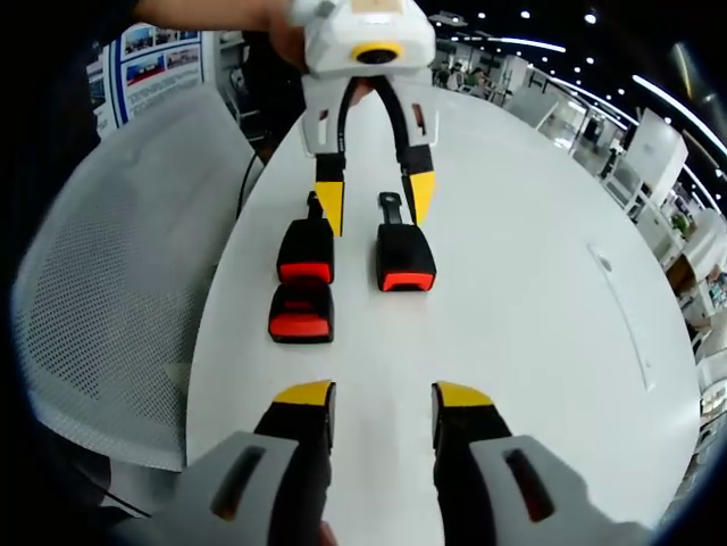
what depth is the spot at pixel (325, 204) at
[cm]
17.3
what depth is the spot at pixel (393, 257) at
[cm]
20.7
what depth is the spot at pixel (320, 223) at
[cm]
23.1
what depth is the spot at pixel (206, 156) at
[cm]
22.9
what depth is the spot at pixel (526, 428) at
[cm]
14.5
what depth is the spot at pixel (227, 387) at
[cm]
15.3
